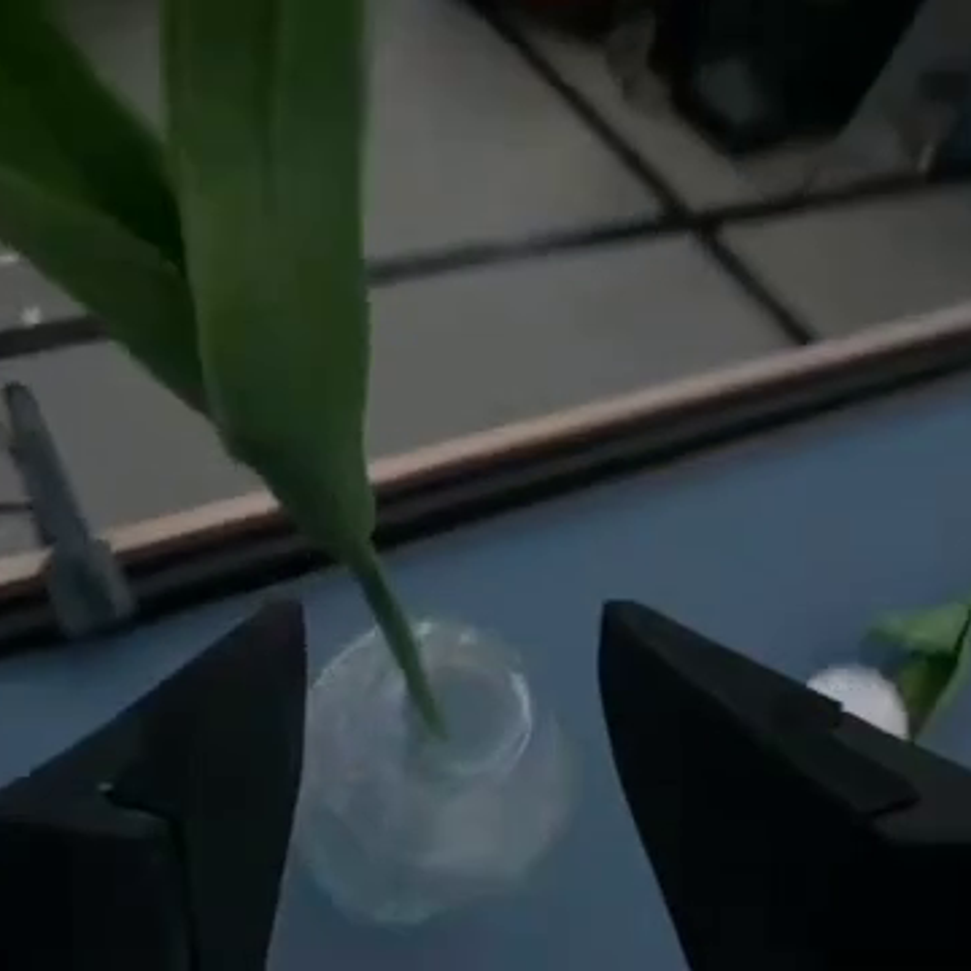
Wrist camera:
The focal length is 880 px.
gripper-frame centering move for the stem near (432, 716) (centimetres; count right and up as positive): 0.1, -5.4
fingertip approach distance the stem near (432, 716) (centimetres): 6.5
